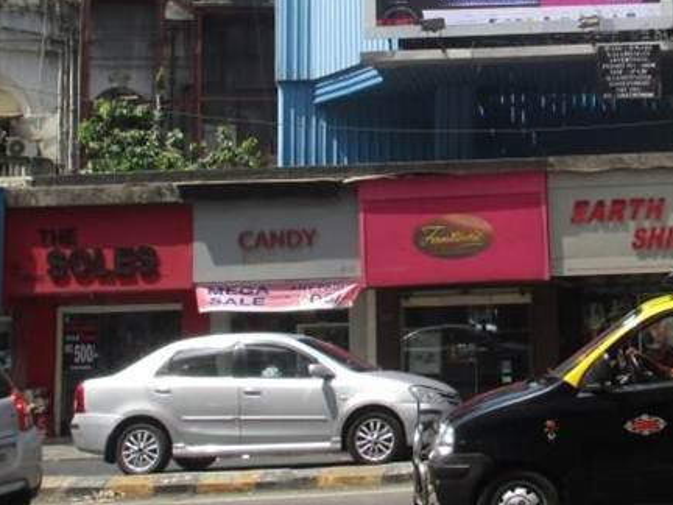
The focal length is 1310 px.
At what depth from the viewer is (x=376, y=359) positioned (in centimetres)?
2247

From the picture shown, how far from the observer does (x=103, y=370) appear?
2376 cm

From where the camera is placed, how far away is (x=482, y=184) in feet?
70.3

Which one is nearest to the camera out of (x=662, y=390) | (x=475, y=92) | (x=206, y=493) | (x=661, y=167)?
(x=662, y=390)

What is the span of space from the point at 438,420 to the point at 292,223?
1205cm

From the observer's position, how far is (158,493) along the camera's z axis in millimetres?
14408

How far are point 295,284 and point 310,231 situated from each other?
3.00ft

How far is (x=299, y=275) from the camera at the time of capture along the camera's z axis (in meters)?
22.2

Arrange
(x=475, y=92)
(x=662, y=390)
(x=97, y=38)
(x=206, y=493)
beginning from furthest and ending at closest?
(x=97, y=38) → (x=475, y=92) → (x=206, y=493) → (x=662, y=390)

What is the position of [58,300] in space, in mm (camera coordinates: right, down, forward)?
(-4737, 774, 23694)

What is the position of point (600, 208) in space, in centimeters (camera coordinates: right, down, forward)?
(431, -70, 2120)

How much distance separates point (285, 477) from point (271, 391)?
5.42 ft

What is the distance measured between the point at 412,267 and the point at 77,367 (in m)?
6.28

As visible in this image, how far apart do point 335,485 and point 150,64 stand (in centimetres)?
1903

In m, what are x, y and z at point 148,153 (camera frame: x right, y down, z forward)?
(-4.03, -2.17, 29.16)

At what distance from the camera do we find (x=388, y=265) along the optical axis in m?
21.7

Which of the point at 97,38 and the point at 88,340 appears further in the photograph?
the point at 97,38

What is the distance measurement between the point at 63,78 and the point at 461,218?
43.1ft

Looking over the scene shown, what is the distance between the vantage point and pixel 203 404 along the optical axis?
15817mm

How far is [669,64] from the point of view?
76.8 ft

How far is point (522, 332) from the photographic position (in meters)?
21.9

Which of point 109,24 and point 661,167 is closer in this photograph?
point 661,167

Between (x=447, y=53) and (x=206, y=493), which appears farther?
(x=447, y=53)
